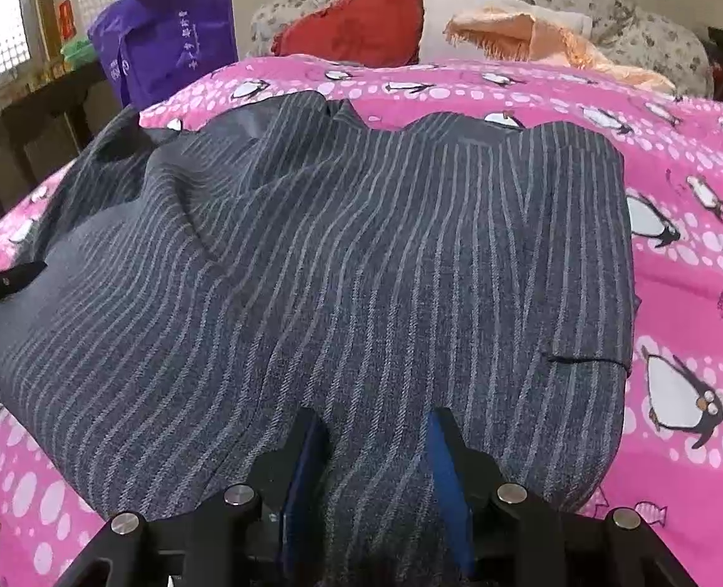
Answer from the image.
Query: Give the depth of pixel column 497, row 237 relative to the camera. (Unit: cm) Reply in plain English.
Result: Pixel column 497, row 237 sits 16.2 centimetres from the camera.
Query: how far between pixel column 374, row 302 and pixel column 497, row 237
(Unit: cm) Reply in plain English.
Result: The distance from pixel column 374, row 302 to pixel column 497, row 237 is 6.3 centimetres.
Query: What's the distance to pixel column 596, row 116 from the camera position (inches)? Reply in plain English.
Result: Seen from the camera, pixel column 596, row 116 lies at a depth of 11.0 inches.
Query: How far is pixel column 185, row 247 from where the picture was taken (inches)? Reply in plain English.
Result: From where the picture was taken, pixel column 185, row 247 is about 6.9 inches away.
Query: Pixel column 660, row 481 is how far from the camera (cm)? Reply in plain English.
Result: Pixel column 660, row 481 has a depth from the camera of 9.9 centimetres.
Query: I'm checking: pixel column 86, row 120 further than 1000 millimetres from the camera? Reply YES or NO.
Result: YES
